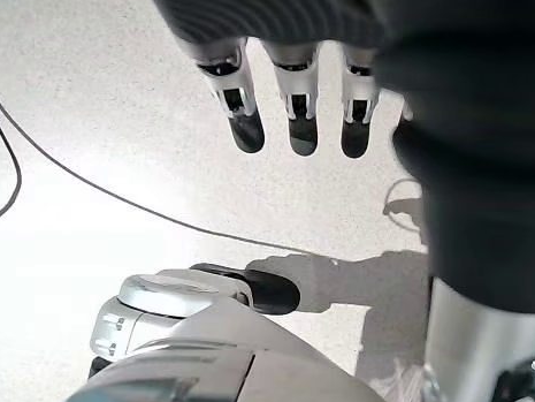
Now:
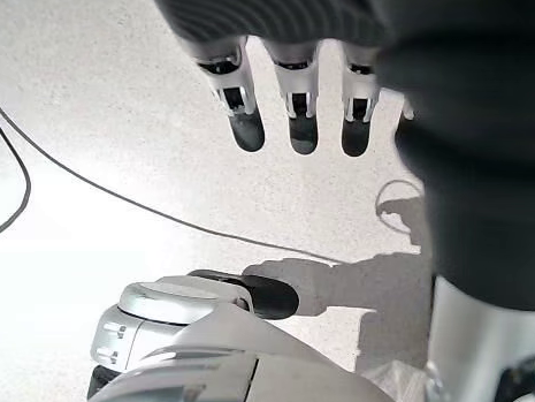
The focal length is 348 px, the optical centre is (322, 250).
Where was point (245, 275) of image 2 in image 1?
[247, 270]
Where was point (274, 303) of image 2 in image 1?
[274, 298]
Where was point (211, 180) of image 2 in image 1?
[213, 174]
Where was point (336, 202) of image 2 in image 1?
[339, 197]
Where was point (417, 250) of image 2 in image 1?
[422, 248]
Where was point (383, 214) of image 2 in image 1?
[391, 213]
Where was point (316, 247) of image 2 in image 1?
[319, 243]
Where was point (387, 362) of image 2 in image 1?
[388, 359]
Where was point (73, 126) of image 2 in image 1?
[77, 119]
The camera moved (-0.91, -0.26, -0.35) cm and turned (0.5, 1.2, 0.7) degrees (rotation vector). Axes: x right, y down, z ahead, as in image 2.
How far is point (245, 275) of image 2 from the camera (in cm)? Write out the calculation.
In image 1: (247, 270)
Lens distortion: small
With the camera's turn undone = (247, 270) rotated by (-0.5, -1.2, -0.7) degrees = (240, 274)
Shift in x = 240 - 245 = -5 px, too small to triangulate
Estimated depth ≈ 64.2 cm
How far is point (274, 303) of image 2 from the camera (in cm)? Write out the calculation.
In image 1: (274, 298)
Lens distortion: small
With the camera's turn undone = (274, 298) rotated by (-0.5, -1.2, -0.7) degrees = (267, 302)
Shift in x = 267 - 274 = -7 px, too small to triangulate
Estimated depth ≈ 64.7 cm
